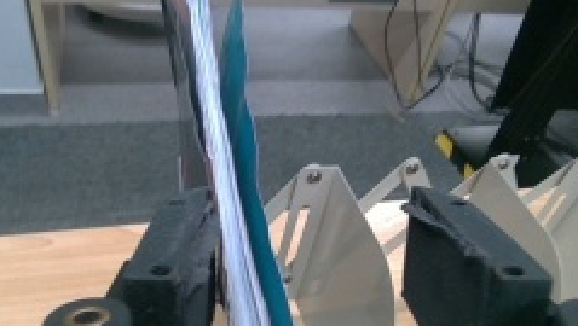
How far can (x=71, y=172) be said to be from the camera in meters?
1.36

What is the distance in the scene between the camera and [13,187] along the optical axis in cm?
129.1

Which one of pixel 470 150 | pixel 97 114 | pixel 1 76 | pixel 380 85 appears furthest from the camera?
pixel 380 85

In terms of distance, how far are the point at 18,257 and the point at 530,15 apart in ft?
4.88

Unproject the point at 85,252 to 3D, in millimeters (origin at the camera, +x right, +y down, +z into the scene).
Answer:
(-169, 74, 421)

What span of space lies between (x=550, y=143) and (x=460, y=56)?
0.53 meters

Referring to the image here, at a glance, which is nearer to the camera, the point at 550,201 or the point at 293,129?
the point at 550,201

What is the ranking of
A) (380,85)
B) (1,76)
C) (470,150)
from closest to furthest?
(1,76) < (470,150) < (380,85)

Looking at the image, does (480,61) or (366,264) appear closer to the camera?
(366,264)

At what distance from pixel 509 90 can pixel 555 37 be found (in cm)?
21.3

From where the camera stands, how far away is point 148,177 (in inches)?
54.68

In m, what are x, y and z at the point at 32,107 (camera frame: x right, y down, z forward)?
(-0.752, -0.163, 1.505)

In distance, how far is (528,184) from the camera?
5.095ft

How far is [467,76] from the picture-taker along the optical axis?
2.02m

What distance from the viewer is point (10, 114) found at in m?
1.49

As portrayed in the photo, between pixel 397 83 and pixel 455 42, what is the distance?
346mm

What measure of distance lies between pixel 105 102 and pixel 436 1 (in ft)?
3.46

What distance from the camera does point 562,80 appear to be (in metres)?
1.50

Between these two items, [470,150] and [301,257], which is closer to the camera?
[301,257]

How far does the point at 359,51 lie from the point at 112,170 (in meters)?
1.10

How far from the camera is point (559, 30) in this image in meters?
1.45

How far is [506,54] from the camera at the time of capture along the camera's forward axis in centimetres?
205.0

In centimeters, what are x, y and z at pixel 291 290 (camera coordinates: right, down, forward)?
(0.1, 9.5, 38.2)
